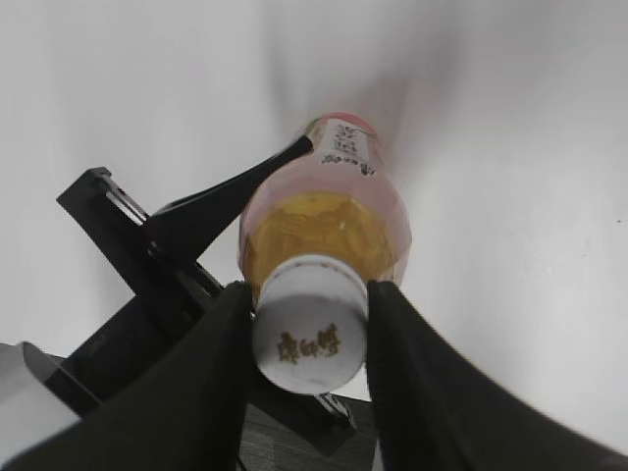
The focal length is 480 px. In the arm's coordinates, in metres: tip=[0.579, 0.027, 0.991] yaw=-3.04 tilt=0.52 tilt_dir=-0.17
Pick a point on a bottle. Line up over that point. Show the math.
Bottle: pixel (324, 217)
Spot straight below the gripper: (311, 318)
Error right in the image ≈ -0.007 m, ignoring height (the point only appears right of the landing spot because of the viewpoint)
Error up in the image ≈ 0.021 m
Image right, in the arm's axes = (cos(yaw), sin(yaw)) = (cos(-3.04), sin(-3.04)) = (-0.995, -0.101)
Image up, in the arm's axes = (-sin(yaw), cos(yaw)) = (0.101, -0.995)
Move = error right · image right + error up · image up = -0.007 · (-0.995, -0.101) + 0.021 · (0.101, -0.995) = (0.009, -0.020) m
Goal = tip + move = (0.579, 0.027) + (0.009, -0.020) = (0.588, 0.007) m
Distance to move = √(0.009² + (-0.020)²) = 0.022 m
Lined up to begin with (within 0.02 m)? 0.022 ≥ 0.02, so no
